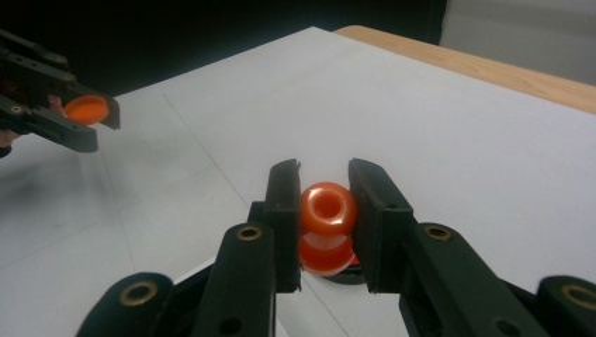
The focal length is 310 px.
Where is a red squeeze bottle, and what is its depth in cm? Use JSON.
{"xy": [328, 202], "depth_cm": 9.2}
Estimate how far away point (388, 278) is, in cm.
7.6
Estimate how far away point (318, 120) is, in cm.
32.5
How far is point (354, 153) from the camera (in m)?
0.277
